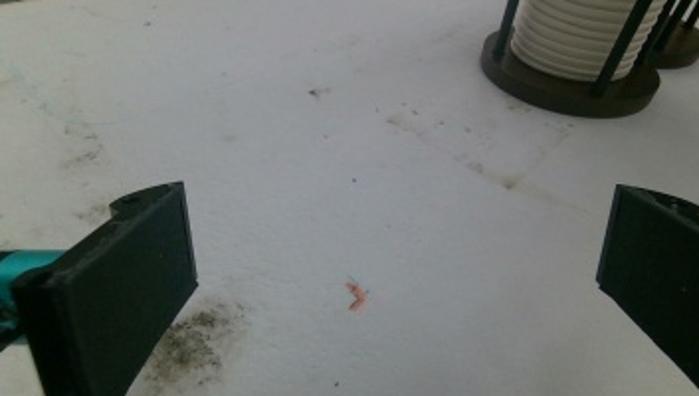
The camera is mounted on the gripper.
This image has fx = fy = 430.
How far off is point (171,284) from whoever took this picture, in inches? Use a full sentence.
Measured from the camera, point (171,284) is 3.5 in away.
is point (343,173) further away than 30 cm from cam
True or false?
False.
